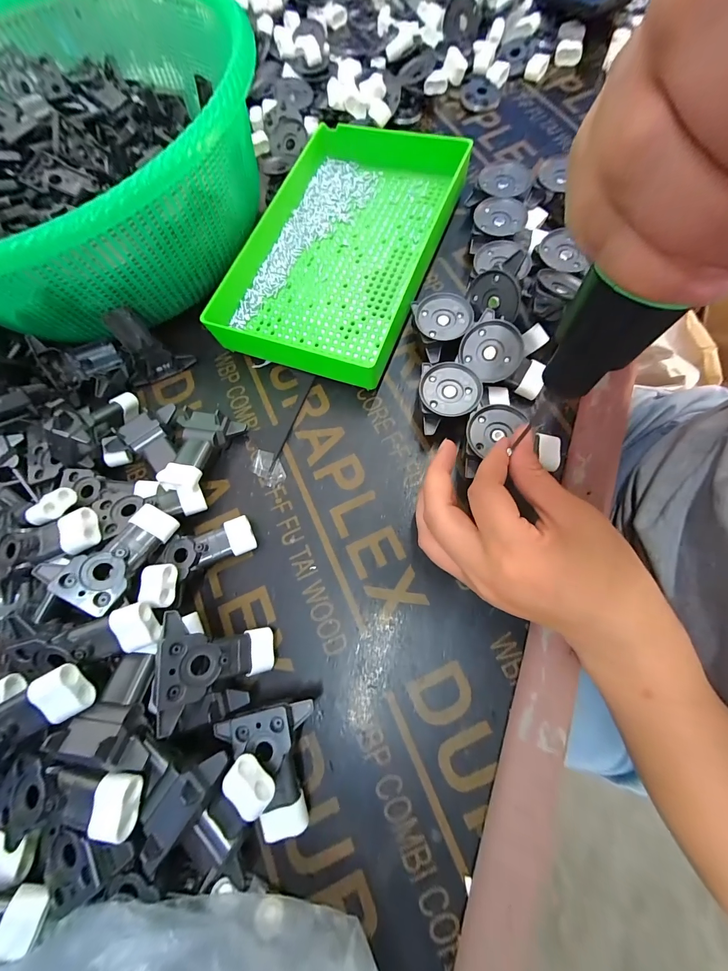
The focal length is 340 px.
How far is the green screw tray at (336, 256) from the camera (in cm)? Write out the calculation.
Edges: (385, 130), (282, 366)
Actual span ≈ 22.8 cm
Apparent span = √((385 − 282)² + (366 − 130)²) = 257 px
Distance from the camera = focal length × actual span / apparent span = 340 × 22.8 / 257 = 30.2 cm
